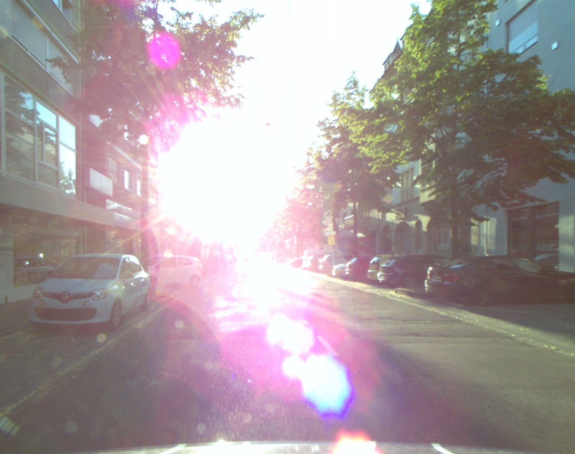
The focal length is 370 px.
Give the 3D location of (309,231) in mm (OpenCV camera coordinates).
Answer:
(2297, 617, 46190)

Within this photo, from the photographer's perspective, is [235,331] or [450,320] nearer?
[235,331]

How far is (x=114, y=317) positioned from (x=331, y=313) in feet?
18.5

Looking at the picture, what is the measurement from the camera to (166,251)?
30249 mm

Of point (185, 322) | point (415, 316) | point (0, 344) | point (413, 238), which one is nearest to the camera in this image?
point (0, 344)

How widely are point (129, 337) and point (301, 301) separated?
6.57 metres

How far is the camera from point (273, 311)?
10.2m

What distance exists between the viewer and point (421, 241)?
27794 millimetres

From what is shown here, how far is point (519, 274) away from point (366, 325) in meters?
5.29

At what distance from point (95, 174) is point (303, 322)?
1209cm

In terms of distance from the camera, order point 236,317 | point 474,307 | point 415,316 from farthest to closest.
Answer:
1. point 474,307
2. point 415,316
3. point 236,317

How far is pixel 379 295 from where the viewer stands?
14.4m

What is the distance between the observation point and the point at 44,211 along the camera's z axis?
30.5 feet

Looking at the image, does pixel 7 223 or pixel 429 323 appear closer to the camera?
pixel 429 323

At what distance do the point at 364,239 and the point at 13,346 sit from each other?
35.7 metres

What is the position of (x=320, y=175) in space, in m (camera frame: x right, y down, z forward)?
(2.01, -3.30, 25.30)

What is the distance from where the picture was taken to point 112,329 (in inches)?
266

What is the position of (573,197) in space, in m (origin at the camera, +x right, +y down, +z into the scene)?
(10.57, -1.00, 15.34)

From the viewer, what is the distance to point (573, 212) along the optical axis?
1529cm

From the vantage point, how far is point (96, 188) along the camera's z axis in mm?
15650

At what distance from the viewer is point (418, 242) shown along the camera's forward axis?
28.1m

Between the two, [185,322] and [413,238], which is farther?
[413,238]

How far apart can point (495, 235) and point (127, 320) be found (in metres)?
17.9
